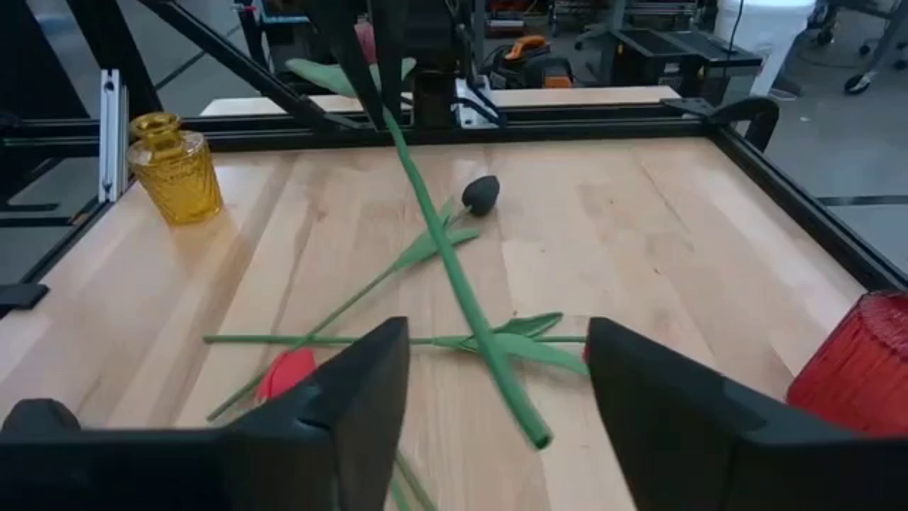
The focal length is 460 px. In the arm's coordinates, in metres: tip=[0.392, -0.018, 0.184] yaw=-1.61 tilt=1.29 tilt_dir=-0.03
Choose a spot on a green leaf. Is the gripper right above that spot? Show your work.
Green leaf: pixel (518, 347)
Going straight down, the gripper lands: below the picture
Error right in the picture ≈ 0.026 m
Error up in the picture ≈ 0.147 m
Picture right, in the arm's axes = (cos(yaw), sin(yaw)) = (cos(-1.61), sin(-1.61)) = (-0.039, -0.999)
Picture up, in the arm's axes = (-sin(yaw), cos(yaw)) = (0.999, -0.039)
Move = error right × picture right + error up × picture up = 0.026 × (-0.039, -0.999) + 0.147 × (0.999, -0.039) = (0.146, -0.032) m
Target = tip + move = (0.392, -0.018) + (0.146, -0.032) = (0.538, -0.050) m
Length of the move = √(0.146² + (-0.032)²) = 0.149 m
Lined up (within 0.02 m)? 0.149 ≥ 0.02, so no
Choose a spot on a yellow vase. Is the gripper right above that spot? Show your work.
Yellow vase: pixel (168, 156)
Going straight down, the gripper lands: below the picture
Error right in the picture ≈ -0.291 m
Error up in the picture ≈ 0.328 m
Picture right, in the arm's axes = (cos(yaw), sin(yaw)) = (cos(-1.61), sin(-1.61)) = (-0.039, -0.999)
Picture up, in the arm's axes = (-sin(yaw), cos(yaw)) = (0.999, -0.039)
Move = error right × picture right + error up × picture up = -0.291 × (-0.039, -0.999) + 0.328 × (0.999, -0.039) = (0.339, 0.278) m
Target = tip + move = (0.392, -0.018) + (0.339, 0.278) = (0.731, 0.260) m
Length of the move = √(0.339² + 0.278²) = 0.438 m
Lined up (within 0.02 m)? 0.438 ≥ 0.02, so no
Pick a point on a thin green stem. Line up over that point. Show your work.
Thin green stem: pixel (244, 391)
Going straight down, the gripper lands: below the picture
Error right in the picture ≈ -0.164 m
Error up in the picture ≈ 0.120 m
Picture right, in the arm's axes = (cos(yaw), sin(yaw)) = (cos(-1.61), sin(-1.61)) = (-0.039, -0.999)
Picture up, in the arm's axes = (-sin(yaw), cos(yaw)) = (0.999, -0.039)
Move = error right × picture right + error up × picture up = -0.164 × (-0.039, -0.999) + 0.120 × (0.999, -0.039) = (0.126, 0.159) m
Target = tip + move = (0.392, -0.018) + (0.126, 0.159) = (0.518, 0.141) m
Length of the move = √(0.126² + 0.159²) = 0.203 m
Lined up before moving (within 0.02 m)? 0.203 ≥ 0.02, so no
